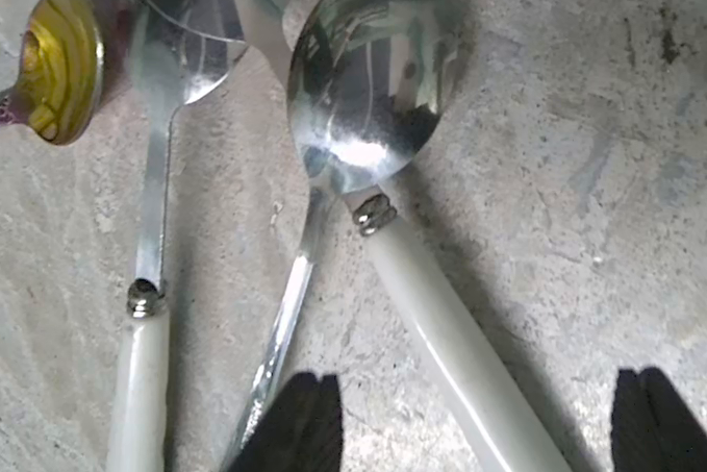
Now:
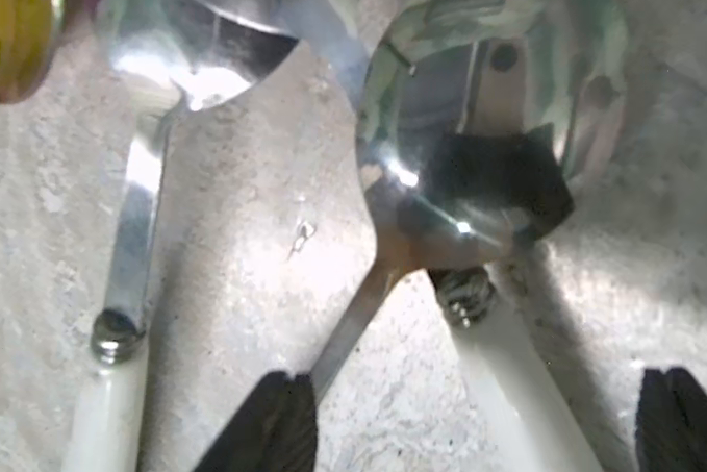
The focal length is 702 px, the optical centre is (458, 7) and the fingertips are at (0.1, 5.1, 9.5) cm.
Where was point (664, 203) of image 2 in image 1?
[508, 132]
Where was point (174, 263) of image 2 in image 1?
[188, 254]
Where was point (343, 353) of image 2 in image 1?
[310, 304]
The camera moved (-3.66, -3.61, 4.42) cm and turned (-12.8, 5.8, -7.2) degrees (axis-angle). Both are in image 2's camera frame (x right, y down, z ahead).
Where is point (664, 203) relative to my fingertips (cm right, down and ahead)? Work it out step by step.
Same point in image 1: (508, 132)
Lens distortion: small
Corrected for the turn = (508, 132) rotated by (12.8, -5.8, 7.2) degrees = (431, -25)
Parallax in x = 431 − 664 = -233 px
Pixels from centre = 431 − 458 = -27 px
Depth = (focal length × move right − pixels from centre × move ahead) / parallax = (702 × (-3.66) − (-27) × 4.42) / (-233) = (-2569.32 − (-119.34)) / (-233) = -2449.98 / (-233) = 10.5 cm
Right of the camera ≈ 3.1 cm
Down from the camera ≈ 2.7 cm
Offset = (right, down, depth) − fingertips = (3.1, 2.7, 10.5) − (0.1, 5.1, 9.5) = (3.0, -2.4, 1.0) cm
If I closed now, would that point be between the fingertips? no
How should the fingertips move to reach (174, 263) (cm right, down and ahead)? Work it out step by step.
Same point in image 1: (188, 254)
Lens distortion: small
Corrected for the turn = (188, 254) rotated by (12.8, -5.8, 7.2) degrees = (98, 56)
Parallax in y = 56 − 263 = -207 px
Pixels from centre = 56 − 7 = 49 px
Depth = (focal length × move down − pixels from centre × move ahead) / parallax = (702 × (-3.61) − 49 × 4.42) / (-207) = (-2534.22 − 216.58) / (-207) = -2750.8 / (-207) = 13.3 cm
Right of the camera ≈ -5.4 cm
Down from the camera ≈ 4.5 cm
Offset = (right, down, depth) − fingertips = (-5.4, 4.5, 13.3) − (0.1, 5.1, 9.5) = (-5.5, -0.6, 3.8) cm
If I closed now, would that point be between the fingertips? no
